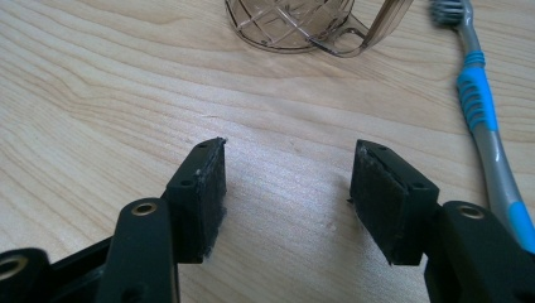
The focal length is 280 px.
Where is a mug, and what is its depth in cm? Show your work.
Position in the image: (287, 27)
Endpoints: (234, 28), (394, 28)
Size in the image = 394 − 234 = 160 px
Physical size ≈ 8.0 cm
Distance = focal length × physical size ÷ size in the image = 280 × 8.0 ÷ 160 = 14.0 cm
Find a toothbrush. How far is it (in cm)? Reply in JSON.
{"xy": [472, 89], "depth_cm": 12.3}
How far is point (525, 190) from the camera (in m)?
0.110
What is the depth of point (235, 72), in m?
0.140
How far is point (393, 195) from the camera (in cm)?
7.1
